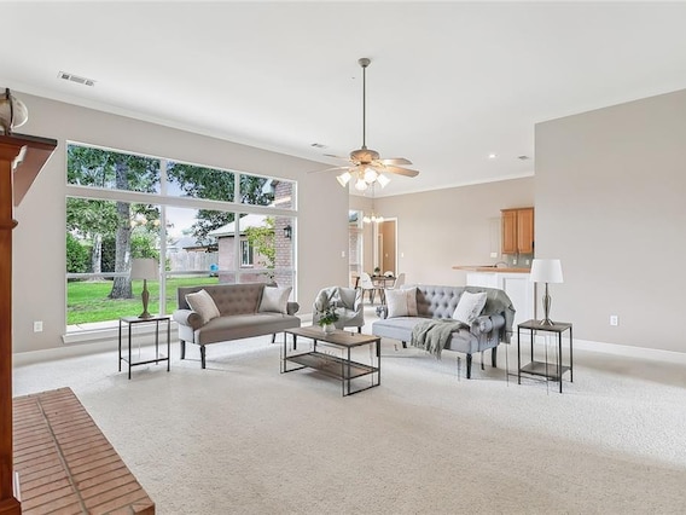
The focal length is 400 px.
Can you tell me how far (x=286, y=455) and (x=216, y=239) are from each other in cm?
463

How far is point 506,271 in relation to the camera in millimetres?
6437

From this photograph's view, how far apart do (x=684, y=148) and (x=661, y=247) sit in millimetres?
1157

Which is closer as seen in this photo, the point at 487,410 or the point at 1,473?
the point at 1,473

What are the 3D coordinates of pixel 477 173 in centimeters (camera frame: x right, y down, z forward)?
(305, -190, 900)

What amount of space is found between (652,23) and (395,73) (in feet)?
7.32

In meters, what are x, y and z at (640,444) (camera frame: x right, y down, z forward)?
(1.99, 1.25, 2.63)

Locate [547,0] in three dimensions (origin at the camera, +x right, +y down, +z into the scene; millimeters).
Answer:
(1551, -1943, 2997)

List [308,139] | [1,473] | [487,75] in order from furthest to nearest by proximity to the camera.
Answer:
[308,139] → [487,75] → [1,473]

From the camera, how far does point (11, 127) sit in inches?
51.5

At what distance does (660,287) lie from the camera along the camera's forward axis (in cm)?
466

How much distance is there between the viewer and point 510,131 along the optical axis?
19.9 ft

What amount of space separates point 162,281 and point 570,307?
18.8 ft

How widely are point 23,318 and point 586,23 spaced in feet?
21.2

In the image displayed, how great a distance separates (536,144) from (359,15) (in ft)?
11.8

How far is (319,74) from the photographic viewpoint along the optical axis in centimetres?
426

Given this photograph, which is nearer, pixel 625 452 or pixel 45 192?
pixel 625 452

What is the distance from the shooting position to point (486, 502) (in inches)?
80.1

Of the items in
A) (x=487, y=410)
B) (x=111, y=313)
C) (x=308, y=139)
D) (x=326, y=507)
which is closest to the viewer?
(x=326, y=507)

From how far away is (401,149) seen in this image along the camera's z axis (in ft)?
23.5

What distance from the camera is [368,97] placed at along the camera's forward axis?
4.86 m

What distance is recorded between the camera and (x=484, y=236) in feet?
31.7

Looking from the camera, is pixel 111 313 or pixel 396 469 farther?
pixel 111 313
